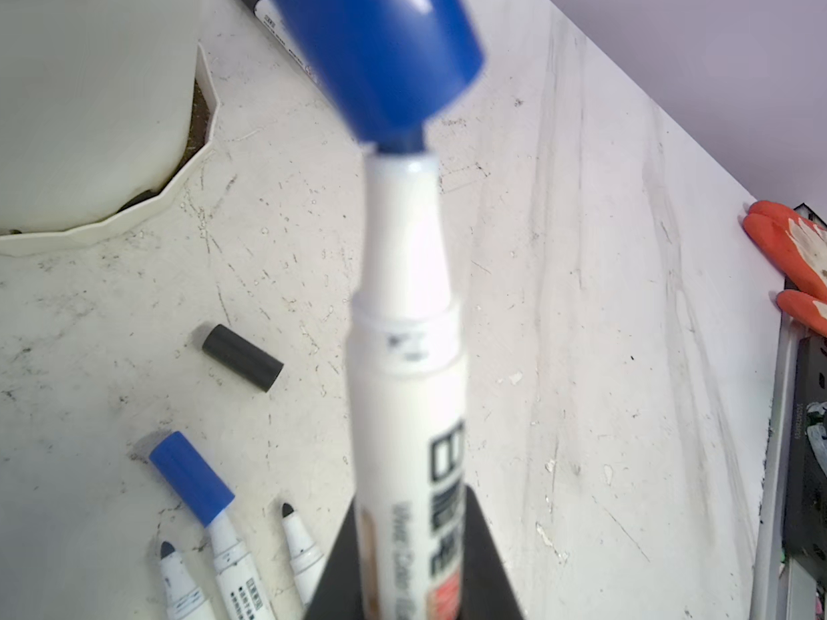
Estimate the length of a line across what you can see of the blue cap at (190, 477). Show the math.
Real size: about 3.3 cm
Endpoints: (161, 442), (220, 512)
Size in pixels = sqrt((220 - 161)^2 + (512 - 442)^2) = 92 px
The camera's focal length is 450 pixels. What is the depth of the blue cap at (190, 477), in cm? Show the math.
Distance from the camera = focal length * real size / size in pixels = 450 * 3.3 / 92 = 16.1 cm
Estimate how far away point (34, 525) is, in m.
0.156
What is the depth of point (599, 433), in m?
0.271
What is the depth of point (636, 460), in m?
0.274
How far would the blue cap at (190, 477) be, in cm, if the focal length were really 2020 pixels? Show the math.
Distance from the camera = focal length * real size / size in pixels = 2020 * 3.3 / 92 = 72.5 cm
